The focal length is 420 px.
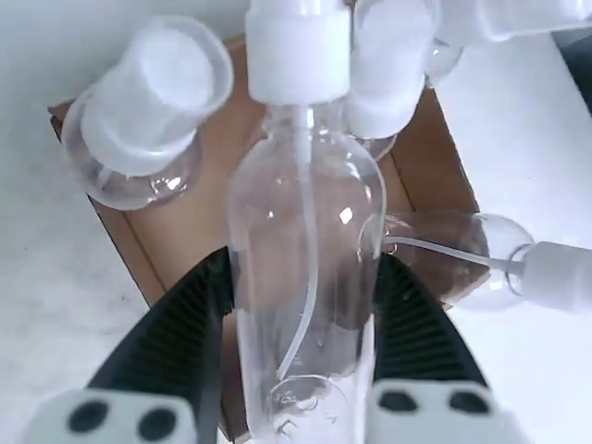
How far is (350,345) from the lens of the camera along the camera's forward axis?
13.1 cm

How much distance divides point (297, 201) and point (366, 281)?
1.39 inches

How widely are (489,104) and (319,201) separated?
21.8 cm

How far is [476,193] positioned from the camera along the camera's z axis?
0.27m

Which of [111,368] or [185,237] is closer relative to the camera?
[111,368]

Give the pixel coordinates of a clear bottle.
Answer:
(305, 185)

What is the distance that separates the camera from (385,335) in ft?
0.33

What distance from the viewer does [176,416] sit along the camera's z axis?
0.240 ft

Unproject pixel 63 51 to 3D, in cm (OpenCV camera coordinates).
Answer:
(-11.7, -8.3, 20.2)

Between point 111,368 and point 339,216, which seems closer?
point 111,368

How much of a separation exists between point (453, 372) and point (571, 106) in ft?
0.93

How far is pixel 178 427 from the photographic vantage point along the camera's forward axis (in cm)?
7.1

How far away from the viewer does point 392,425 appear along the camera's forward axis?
7.2 centimetres

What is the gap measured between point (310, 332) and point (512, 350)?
21.4cm

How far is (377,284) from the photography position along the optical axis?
0.13m

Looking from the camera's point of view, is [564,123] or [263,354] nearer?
[263,354]

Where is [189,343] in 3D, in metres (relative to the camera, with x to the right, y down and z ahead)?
(-0.026, 0.028, 0.096)

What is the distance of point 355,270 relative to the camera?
0.392ft
